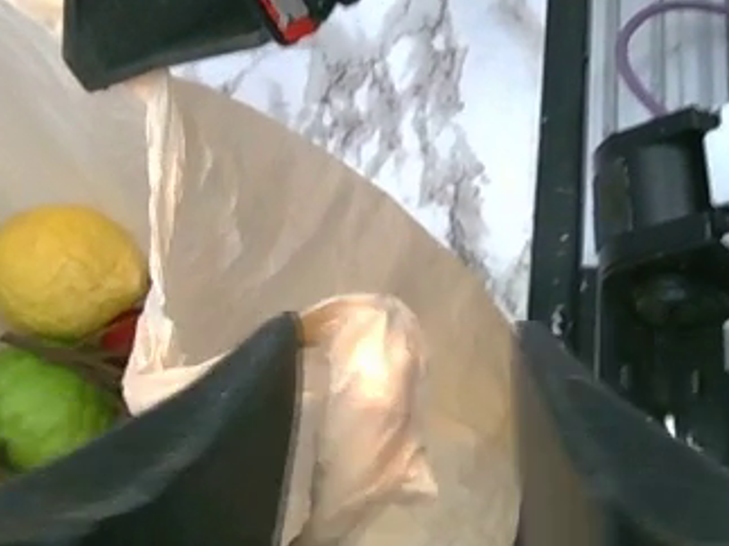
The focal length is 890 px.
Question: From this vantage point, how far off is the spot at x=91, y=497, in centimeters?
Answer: 8.8 cm, roughly.

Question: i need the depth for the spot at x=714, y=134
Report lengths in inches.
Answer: 14.4 in.

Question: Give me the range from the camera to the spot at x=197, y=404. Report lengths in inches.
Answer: It's 4.5 in away.

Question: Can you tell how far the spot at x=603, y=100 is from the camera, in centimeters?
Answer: About 55.3 cm.

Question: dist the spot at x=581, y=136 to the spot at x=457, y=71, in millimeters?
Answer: roughly 91 mm

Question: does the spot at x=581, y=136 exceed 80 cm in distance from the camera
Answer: no

